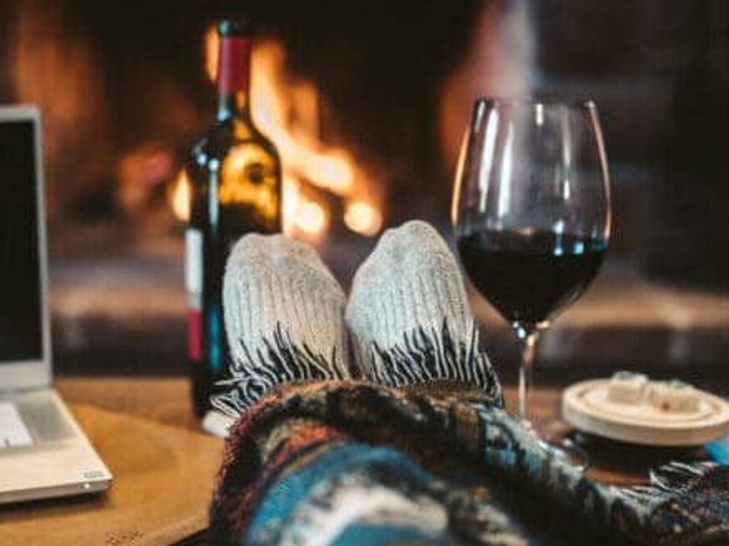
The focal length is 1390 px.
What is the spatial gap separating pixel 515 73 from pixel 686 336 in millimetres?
487

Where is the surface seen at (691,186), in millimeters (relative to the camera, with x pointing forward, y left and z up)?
(2196, -510, 135)

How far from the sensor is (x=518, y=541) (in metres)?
0.50

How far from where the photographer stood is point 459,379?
77 centimetres

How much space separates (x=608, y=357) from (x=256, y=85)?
68 centimetres

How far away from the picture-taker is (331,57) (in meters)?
2.18

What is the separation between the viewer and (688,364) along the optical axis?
6.75 ft

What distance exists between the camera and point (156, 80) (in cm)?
217

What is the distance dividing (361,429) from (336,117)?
1639 millimetres

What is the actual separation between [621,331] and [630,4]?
512mm

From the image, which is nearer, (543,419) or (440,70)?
(543,419)

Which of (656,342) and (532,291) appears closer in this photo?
(532,291)

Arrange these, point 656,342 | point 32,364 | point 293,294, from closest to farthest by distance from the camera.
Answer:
point 293,294, point 32,364, point 656,342

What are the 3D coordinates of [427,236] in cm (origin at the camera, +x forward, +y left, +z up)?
(89, -4, 2)

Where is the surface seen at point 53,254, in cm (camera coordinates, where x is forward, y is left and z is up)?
(218, 49, 3)

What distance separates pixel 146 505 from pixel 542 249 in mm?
280

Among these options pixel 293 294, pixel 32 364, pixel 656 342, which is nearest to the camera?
pixel 293 294

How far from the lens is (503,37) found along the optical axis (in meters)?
2.18

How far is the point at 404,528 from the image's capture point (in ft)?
1.56

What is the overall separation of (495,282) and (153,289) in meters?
1.25

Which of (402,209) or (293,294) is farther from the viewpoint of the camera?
(402,209)

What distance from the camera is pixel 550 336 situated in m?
2.04

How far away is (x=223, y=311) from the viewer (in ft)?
3.08
